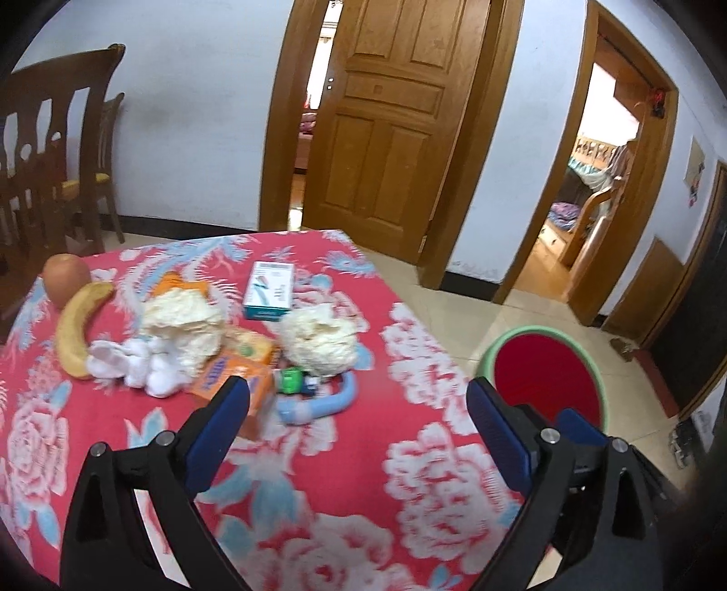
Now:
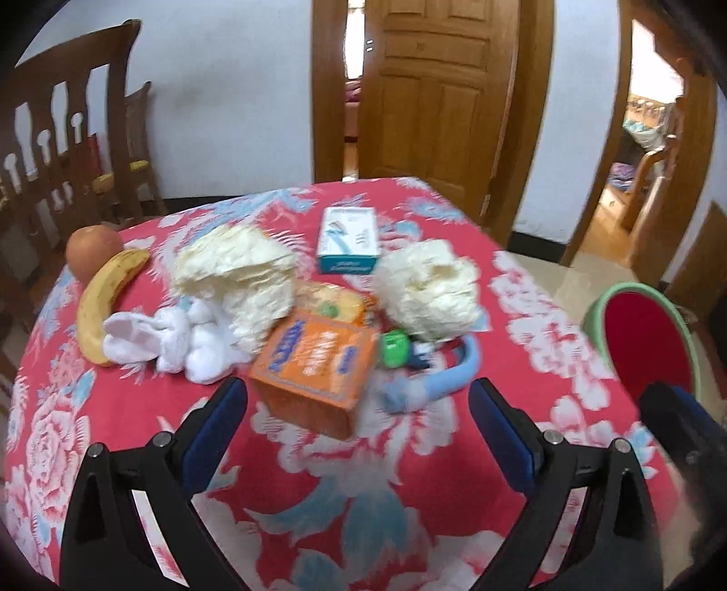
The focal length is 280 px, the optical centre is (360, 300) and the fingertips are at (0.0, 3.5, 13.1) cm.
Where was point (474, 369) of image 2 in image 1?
[349, 398]
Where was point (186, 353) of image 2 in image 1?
[147, 373]
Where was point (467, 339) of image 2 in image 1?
[346, 376]
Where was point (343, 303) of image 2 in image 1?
[257, 345]
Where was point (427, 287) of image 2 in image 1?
[313, 338]
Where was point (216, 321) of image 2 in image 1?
[168, 353]
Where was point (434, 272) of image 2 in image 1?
[318, 328]
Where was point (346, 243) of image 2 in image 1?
[266, 296]
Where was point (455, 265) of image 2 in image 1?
[333, 324]
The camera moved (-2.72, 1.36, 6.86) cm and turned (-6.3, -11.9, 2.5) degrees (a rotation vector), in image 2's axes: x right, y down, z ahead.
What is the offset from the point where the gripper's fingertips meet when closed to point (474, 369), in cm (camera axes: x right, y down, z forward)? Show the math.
Match in image 1: (349, 398)
Lens distortion: too large to triangulate
Estimated depth ≈ 15.2 cm
Right of the camera ≈ 6.8 cm
Down from the camera ≈ 4.1 cm
Offset = (right, down, depth) - fingertips = (6.8, 4.1, 15.2) - (0.0, 3.5, 13.1) = (6.8, 0.6, 2.1) cm
Between the fingers? no
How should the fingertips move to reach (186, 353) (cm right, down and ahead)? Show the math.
Match in image 1: (147, 373)
Lens distortion: too large to triangulate
Estimated depth ≈ 13.6 cm
Right of the camera ≈ -9.9 cm
Down from the camera ≈ 3.0 cm
Offset = (right, down, depth) - fingertips = (-9.9, 3.0, 13.6) - (0.0, 3.5, 13.1) = (-9.9, -0.5, 0.5) cm
Between the fingers? no
